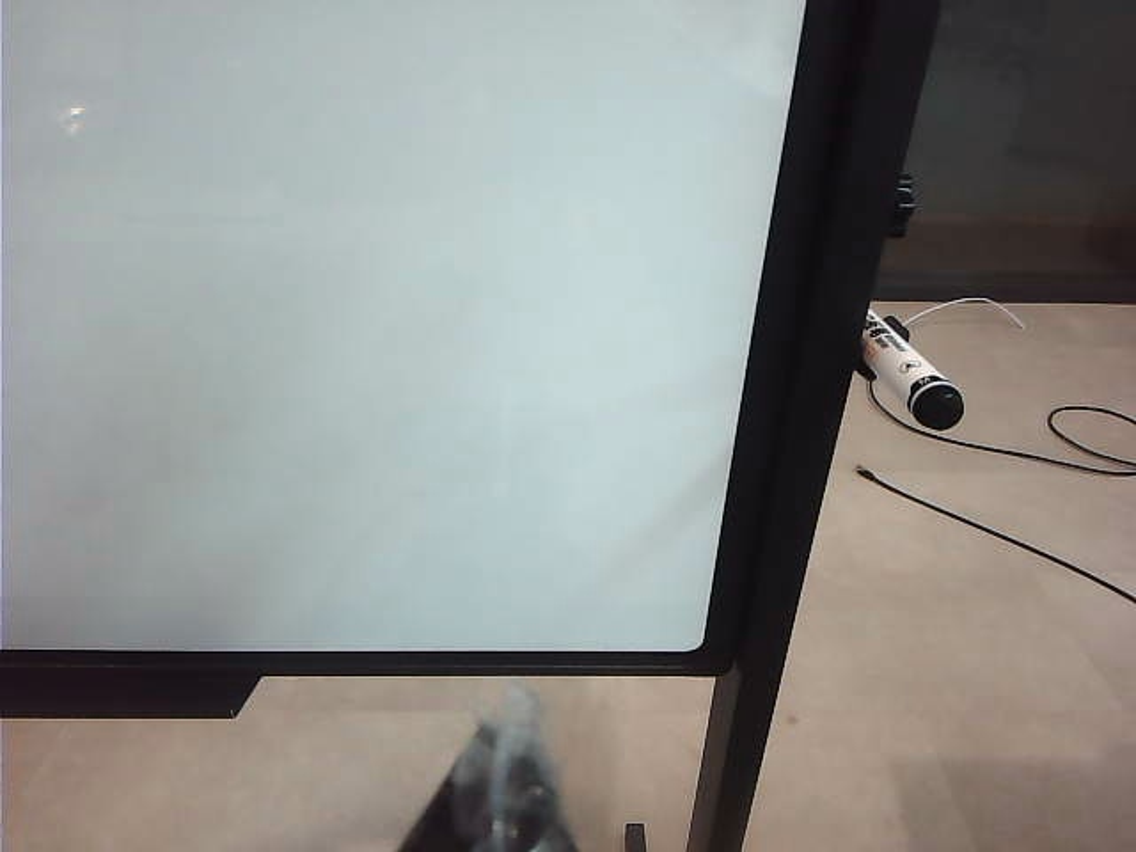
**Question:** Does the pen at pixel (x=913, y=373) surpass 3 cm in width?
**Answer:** no

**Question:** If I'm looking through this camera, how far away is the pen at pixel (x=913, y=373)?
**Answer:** The pen at pixel (x=913, y=373) sits about 26 cm away.

